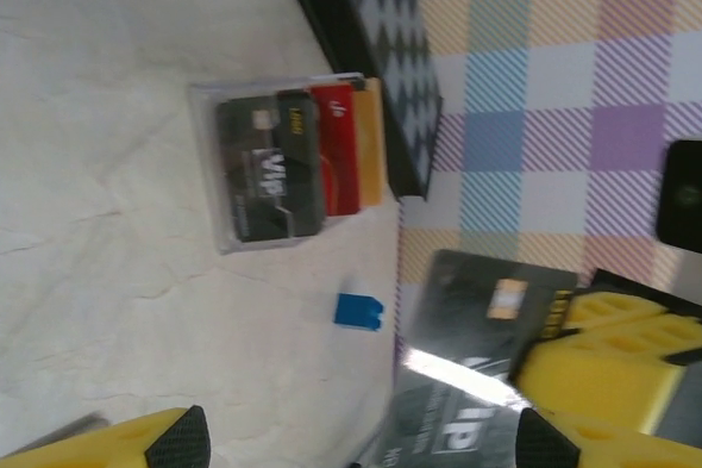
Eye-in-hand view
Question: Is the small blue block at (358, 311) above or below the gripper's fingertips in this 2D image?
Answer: In the 2D image, the small blue block at (358, 311) is above the gripper's fingertips.

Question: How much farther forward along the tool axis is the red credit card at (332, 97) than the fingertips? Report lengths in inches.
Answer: Close to 10.3 inches.

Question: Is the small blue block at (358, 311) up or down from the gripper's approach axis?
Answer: Go down.

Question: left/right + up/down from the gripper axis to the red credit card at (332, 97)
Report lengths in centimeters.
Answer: The gripper should go 1.8 centimeters to the left and 3.1 centimeters up.

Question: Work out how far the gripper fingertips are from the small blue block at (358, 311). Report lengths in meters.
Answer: roughly 0.383 meters

